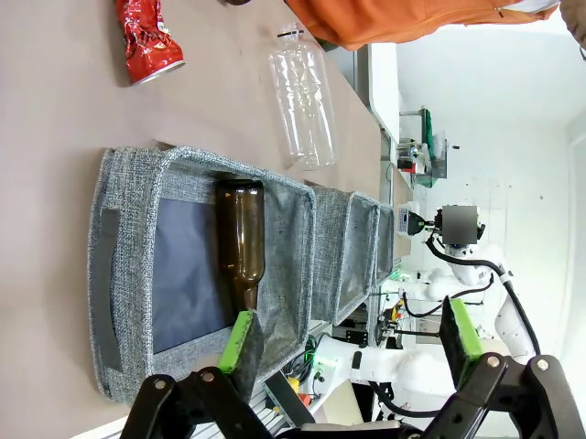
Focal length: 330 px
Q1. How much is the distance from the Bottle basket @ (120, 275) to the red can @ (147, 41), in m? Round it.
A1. Looks like 0.19 m.

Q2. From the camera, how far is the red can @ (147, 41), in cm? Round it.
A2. Estimated at 23 cm.

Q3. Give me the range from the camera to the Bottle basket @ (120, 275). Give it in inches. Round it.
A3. 9 in, roughly.

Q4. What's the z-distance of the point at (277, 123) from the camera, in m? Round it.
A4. Roughly 0.50 m.

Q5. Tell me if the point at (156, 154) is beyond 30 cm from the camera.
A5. No

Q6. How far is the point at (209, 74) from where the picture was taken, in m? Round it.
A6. It's roughly 0.35 m from the lens.

